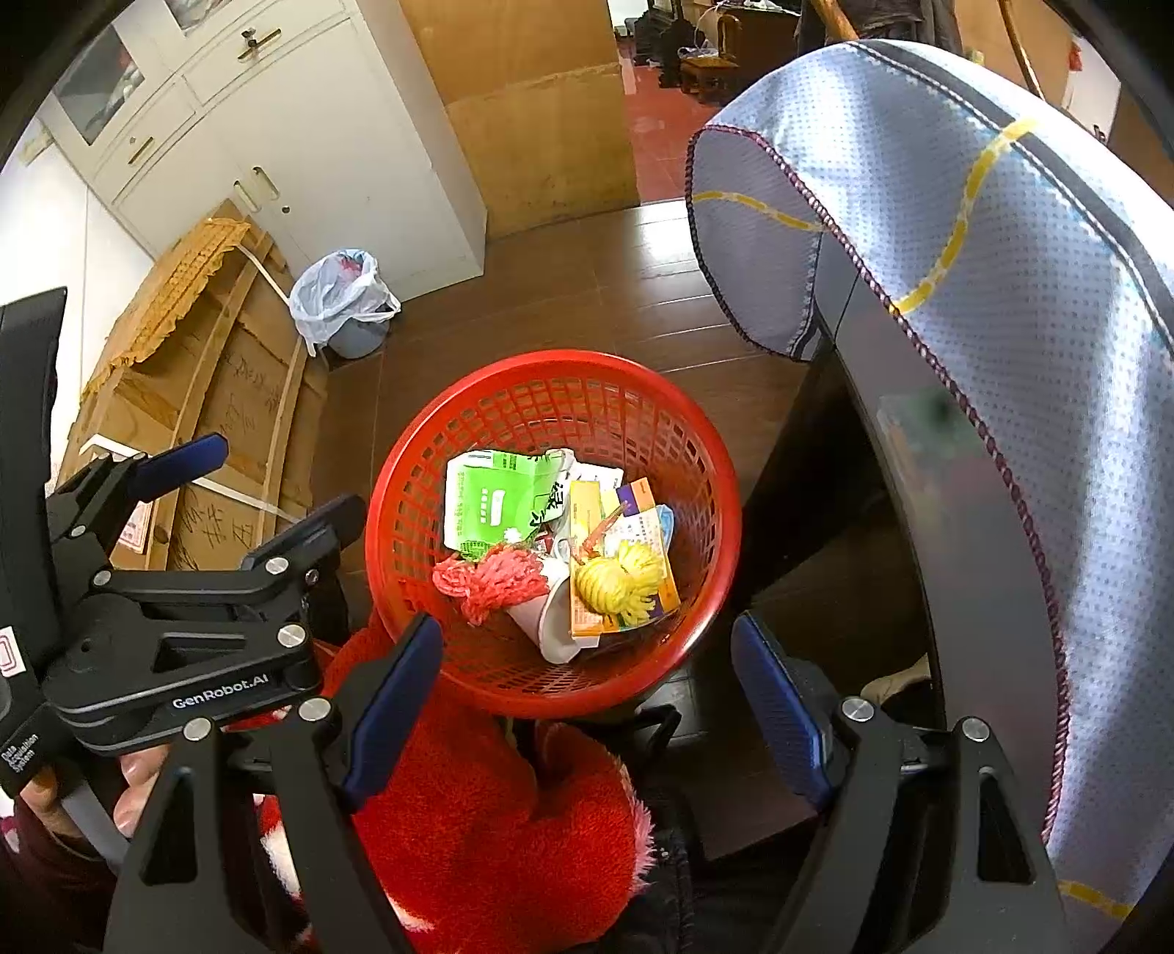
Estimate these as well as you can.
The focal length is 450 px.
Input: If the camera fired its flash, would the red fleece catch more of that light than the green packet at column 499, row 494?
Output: Yes.
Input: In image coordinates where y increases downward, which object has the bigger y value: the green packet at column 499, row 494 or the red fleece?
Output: The red fleece.
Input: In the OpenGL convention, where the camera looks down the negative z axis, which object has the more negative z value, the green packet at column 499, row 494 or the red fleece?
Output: The green packet.
